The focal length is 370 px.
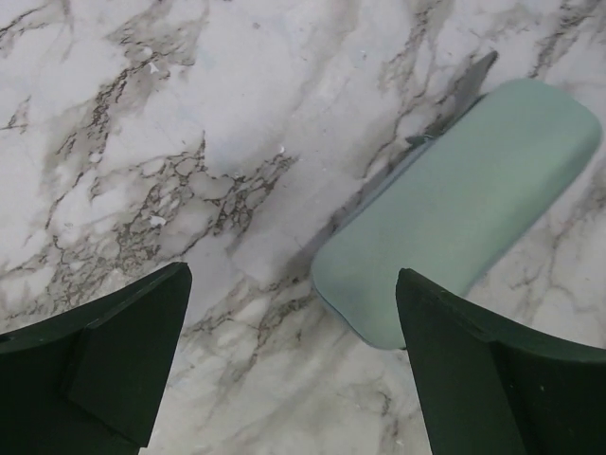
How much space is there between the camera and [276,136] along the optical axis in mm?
229

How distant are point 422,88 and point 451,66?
28mm

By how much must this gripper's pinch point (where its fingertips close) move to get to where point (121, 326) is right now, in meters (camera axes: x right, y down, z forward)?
(-0.041, 0.006, -0.054)

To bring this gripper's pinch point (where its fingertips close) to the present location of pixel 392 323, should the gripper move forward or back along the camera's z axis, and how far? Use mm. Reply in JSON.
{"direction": "forward", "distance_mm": 28}

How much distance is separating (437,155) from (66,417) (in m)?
0.194

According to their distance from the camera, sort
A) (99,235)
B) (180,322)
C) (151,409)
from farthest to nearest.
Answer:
(99,235) > (180,322) > (151,409)

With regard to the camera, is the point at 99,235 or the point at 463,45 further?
the point at 463,45

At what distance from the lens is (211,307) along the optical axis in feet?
0.738

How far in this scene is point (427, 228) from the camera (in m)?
0.186

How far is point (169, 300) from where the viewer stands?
5.01 inches

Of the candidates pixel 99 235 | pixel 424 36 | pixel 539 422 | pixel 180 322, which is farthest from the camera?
pixel 424 36

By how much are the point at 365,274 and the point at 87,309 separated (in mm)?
121

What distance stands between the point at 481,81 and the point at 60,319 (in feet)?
0.927

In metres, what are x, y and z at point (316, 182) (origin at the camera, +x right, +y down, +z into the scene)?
(0.007, -0.032, 0.238)

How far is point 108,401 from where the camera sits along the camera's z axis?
3.52 inches

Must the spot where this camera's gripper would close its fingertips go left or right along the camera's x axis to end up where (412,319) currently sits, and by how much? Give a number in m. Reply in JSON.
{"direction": "right", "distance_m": 0.042}

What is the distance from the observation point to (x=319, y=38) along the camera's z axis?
9.16 inches

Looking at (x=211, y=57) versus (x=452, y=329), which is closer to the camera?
(x=452, y=329)

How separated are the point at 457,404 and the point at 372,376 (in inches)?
6.99

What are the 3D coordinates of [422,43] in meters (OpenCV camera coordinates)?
(0.080, -0.129, 0.251)

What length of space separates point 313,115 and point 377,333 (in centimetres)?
13.8

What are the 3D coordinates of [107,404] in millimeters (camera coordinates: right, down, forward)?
(-48, 42, 89)

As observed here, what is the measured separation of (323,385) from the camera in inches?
9.71

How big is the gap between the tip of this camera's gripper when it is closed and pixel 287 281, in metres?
0.088

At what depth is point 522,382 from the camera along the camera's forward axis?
63 mm

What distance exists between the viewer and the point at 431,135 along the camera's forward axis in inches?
10.07

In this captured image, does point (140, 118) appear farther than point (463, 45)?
No
